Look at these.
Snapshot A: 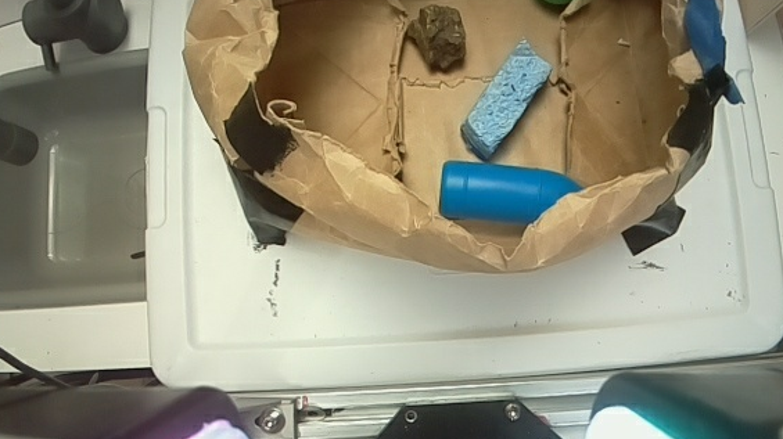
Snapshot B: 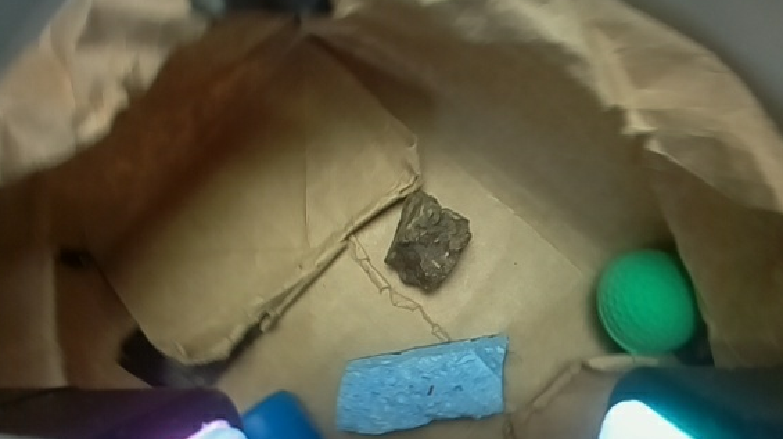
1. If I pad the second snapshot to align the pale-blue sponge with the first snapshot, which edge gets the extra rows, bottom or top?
Bottom.
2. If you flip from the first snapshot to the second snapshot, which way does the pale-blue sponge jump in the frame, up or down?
Down.
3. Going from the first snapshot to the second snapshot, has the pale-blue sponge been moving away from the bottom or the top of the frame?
The top.
